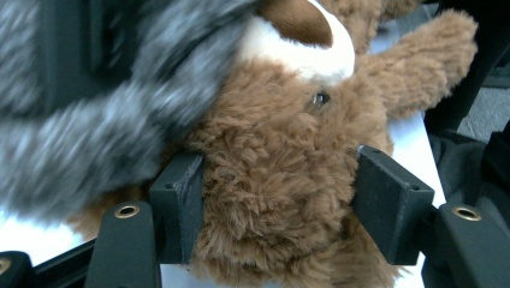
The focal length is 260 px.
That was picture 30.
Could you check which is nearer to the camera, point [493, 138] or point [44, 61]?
point [44, 61]
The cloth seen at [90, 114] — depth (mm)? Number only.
76
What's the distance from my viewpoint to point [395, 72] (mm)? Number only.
146
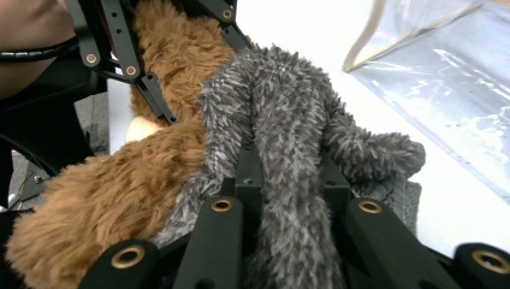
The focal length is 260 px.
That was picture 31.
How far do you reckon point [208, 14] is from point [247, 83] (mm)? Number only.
76
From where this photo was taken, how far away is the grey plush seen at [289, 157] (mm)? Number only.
81
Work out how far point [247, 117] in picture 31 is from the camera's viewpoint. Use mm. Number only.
111
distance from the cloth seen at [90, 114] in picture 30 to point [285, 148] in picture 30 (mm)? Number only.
59
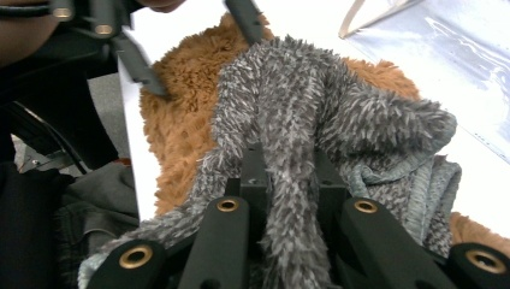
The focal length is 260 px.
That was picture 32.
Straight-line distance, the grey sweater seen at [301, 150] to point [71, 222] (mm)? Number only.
325
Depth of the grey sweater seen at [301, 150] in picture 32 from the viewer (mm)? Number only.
82
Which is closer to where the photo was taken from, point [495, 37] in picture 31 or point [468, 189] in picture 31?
point [468, 189] in picture 31
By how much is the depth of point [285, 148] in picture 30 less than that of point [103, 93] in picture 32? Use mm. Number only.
1420
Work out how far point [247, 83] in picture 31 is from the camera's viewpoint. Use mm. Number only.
121
